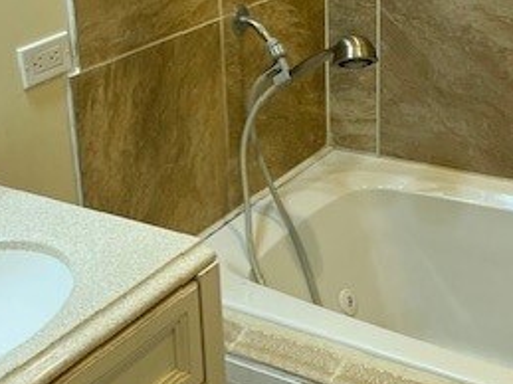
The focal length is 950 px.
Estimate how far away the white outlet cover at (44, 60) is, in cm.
163.1
